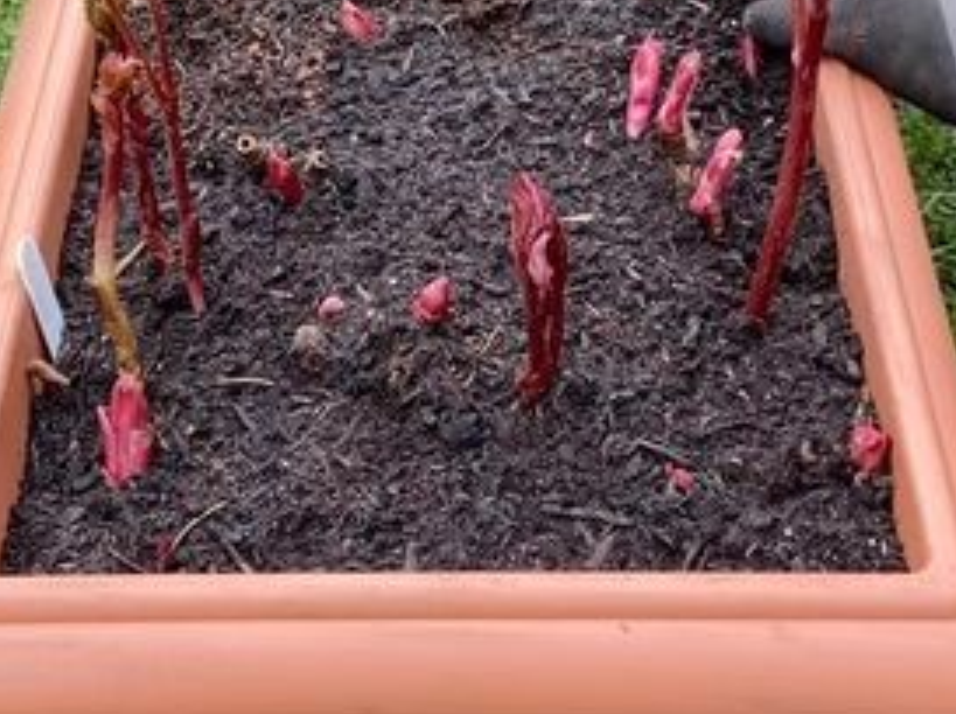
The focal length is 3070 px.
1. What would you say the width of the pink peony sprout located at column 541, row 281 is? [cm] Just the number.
1.2
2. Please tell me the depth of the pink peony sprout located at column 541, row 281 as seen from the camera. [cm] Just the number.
82.8
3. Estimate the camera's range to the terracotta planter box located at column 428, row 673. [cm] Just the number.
77.3
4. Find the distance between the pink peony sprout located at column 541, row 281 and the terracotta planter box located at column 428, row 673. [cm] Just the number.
11.7
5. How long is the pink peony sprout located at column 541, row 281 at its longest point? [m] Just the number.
0.059
